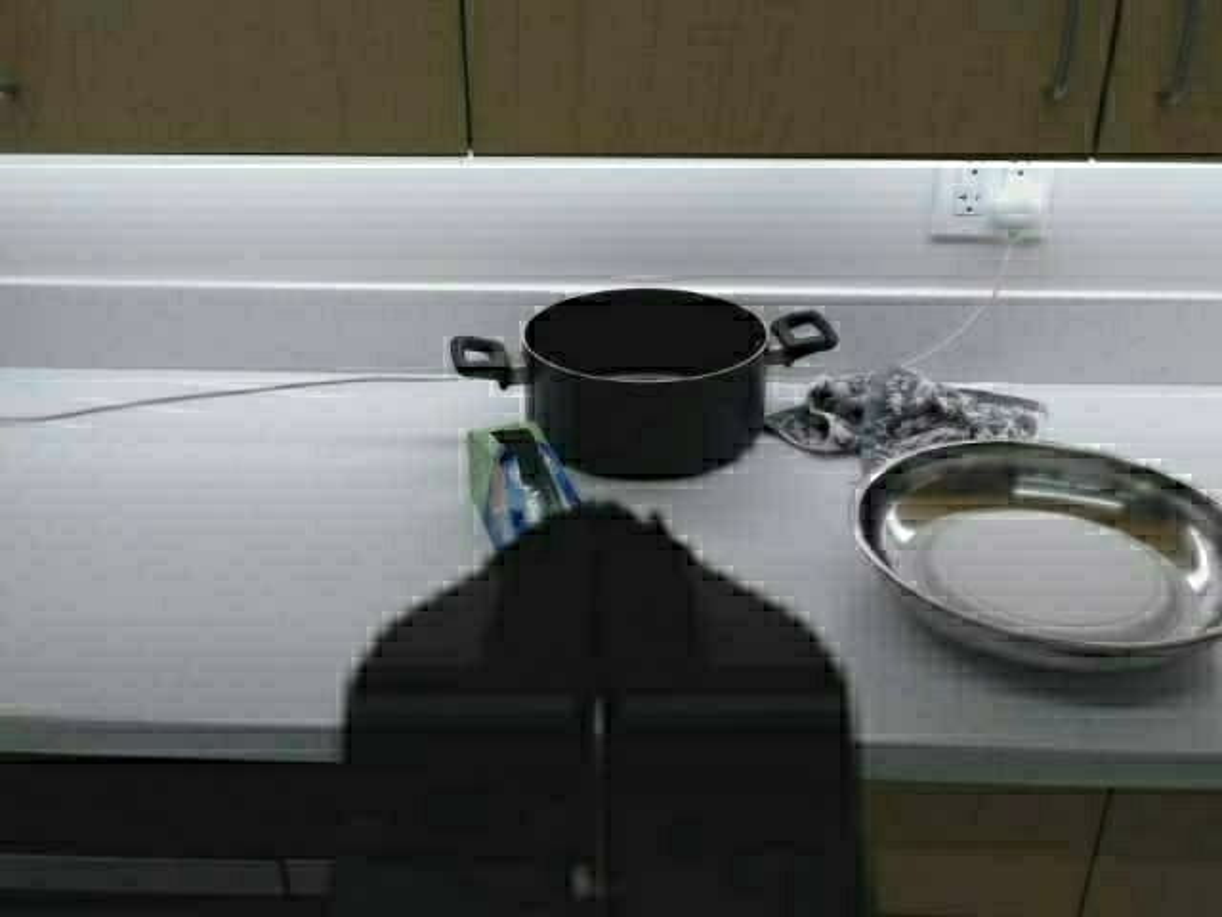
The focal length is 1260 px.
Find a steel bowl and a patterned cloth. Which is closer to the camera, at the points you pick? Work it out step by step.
Steel bowl: at (1051, 554), depth ≈ 97.1 cm
Patterned cloth: at (875, 415), depth ≈ 112.0 cm
Depths: 97.1 < 112.0
Closer to the camera: steel bowl
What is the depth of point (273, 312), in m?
1.266
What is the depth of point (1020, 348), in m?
1.232
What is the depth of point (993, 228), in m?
1.186
